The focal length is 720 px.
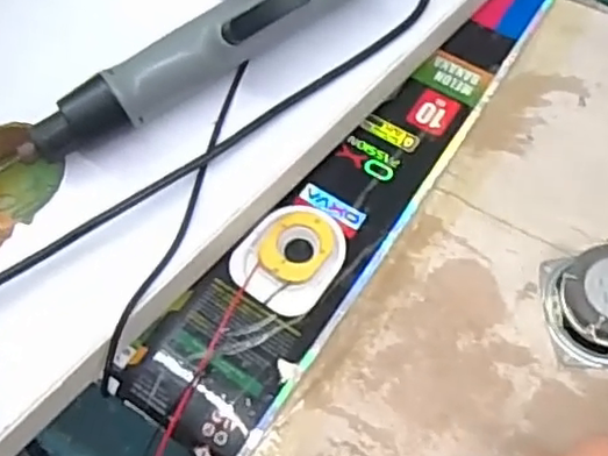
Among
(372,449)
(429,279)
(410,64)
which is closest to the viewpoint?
(372,449)

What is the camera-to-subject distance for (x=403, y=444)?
336 mm

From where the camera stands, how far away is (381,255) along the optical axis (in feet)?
1.236

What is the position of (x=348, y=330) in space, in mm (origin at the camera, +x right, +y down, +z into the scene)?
(22, 50, 361)

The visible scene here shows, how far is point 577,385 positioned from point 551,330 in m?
0.027

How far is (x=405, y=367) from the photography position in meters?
0.352

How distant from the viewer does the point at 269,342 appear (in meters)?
0.358

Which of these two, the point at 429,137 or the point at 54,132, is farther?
the point at 429,137

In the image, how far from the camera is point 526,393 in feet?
1.128

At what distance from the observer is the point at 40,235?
370mm

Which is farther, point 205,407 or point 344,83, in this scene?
point 344,83

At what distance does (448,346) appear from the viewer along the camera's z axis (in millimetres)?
356

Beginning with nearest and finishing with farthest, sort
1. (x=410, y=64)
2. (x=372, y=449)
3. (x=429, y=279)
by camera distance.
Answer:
1. (x=372, y=449)
2. (x=429, y=279)
3. (x=410, y=64)

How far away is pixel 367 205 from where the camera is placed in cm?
39.2

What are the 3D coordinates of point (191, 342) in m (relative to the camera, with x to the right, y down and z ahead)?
(-0.055, 0.055, 0.359)

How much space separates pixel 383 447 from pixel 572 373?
9.7 cm

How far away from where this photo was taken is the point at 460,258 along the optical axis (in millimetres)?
375

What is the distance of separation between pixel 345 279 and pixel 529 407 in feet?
0.345

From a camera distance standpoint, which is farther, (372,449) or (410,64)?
(410,64)

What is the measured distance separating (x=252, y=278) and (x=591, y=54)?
0.782 feet

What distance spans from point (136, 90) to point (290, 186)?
0.093 meters

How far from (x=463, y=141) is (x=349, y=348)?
0.444ft

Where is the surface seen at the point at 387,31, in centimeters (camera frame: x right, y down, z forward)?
(4.8, -11.2, 40.5)
